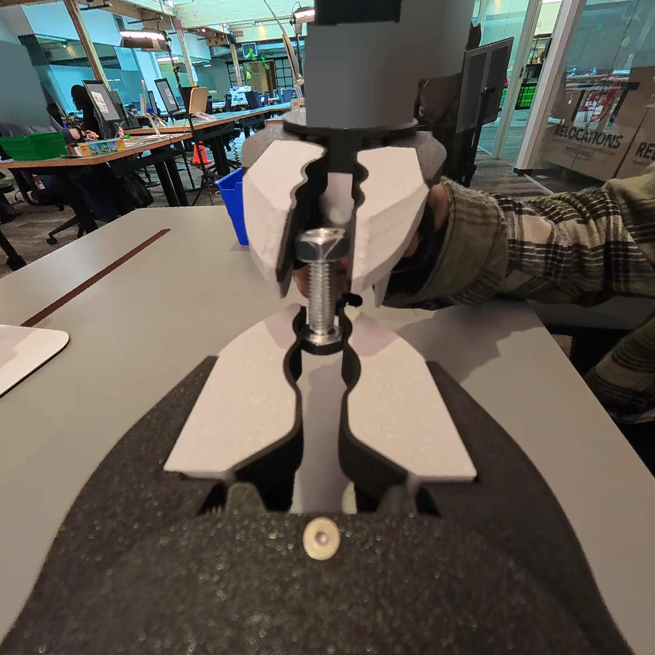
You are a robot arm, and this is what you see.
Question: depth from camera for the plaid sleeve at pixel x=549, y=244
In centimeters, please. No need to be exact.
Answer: 25 cm

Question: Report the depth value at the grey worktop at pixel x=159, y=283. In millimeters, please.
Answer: 432 mm

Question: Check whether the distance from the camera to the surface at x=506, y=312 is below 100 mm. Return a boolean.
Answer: false

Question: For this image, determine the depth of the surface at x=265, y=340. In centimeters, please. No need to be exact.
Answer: 10 cm

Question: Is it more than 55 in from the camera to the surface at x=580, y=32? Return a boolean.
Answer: true

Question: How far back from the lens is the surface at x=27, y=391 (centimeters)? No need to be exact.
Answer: 28 cm

